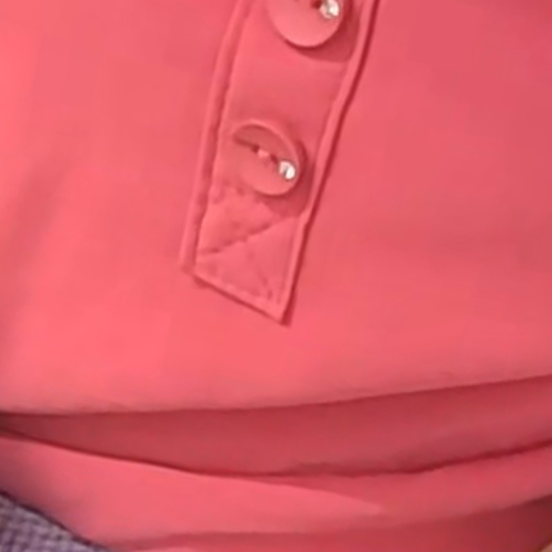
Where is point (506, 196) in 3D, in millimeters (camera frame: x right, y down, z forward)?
(33, -11, 156)

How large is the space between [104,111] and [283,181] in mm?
36

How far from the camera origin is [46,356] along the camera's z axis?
8.92 inches

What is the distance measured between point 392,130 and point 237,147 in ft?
0.08

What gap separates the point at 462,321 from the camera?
170 mm

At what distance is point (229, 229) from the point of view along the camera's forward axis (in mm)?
184

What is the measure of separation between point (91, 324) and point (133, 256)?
0.02 metres

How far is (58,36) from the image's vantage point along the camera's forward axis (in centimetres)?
18.4

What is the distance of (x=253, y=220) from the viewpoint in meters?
0.18

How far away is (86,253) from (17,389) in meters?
0.05

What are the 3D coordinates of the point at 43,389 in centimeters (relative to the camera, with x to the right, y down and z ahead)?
(-4.9, 2.4, 23.3)

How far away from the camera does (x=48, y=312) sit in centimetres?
21.9

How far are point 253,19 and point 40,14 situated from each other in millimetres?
40

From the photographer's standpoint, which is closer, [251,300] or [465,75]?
[465,75]

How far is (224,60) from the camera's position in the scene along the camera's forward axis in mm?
167

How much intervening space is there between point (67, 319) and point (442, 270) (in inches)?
3.27

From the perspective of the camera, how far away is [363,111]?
16.1 centimetres

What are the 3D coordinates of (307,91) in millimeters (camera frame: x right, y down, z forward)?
(5, -27, 163)

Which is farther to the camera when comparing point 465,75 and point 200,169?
point 200,169

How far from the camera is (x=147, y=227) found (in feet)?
0.64
